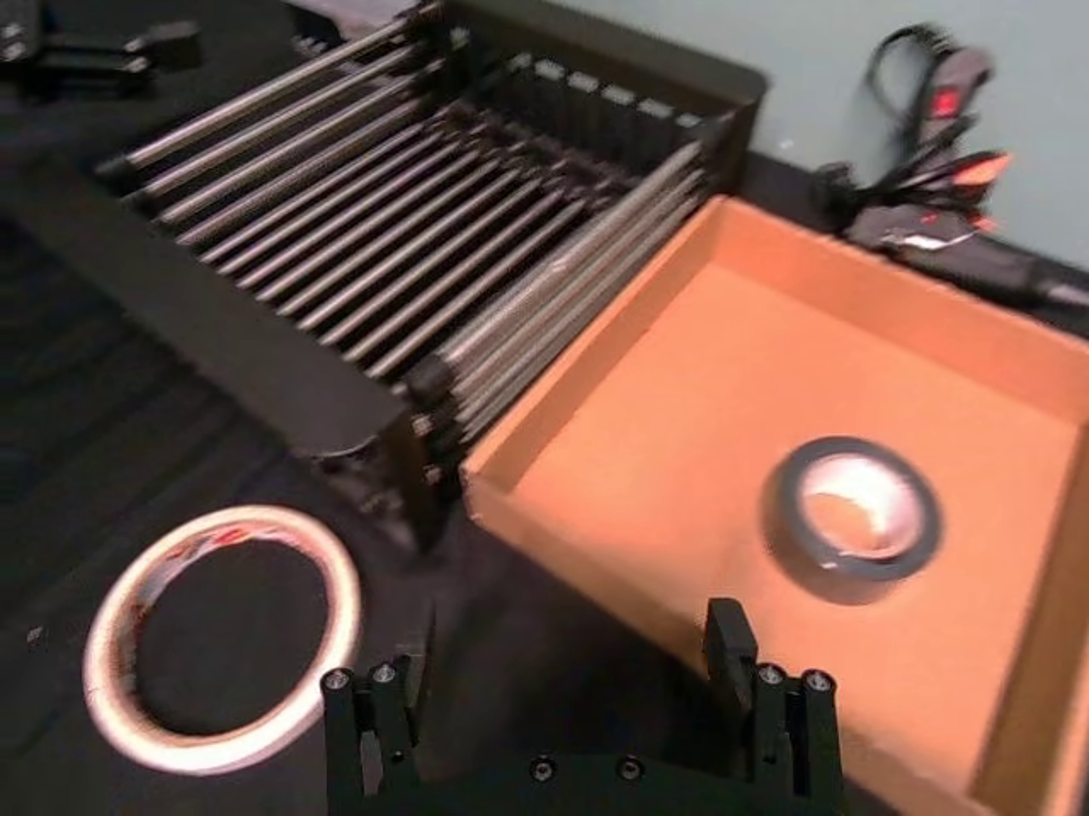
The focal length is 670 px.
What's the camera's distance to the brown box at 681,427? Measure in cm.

roughly 29.9 centimeters

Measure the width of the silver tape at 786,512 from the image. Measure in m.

roughly 0.061 meters

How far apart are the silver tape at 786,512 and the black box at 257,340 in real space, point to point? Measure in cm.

roughly 19.2 centimeters

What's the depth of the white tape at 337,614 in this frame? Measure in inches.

roughly 9.4 inches

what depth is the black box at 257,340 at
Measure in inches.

roughly 8.4 inches

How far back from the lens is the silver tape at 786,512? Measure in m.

roughly 0.244 meters

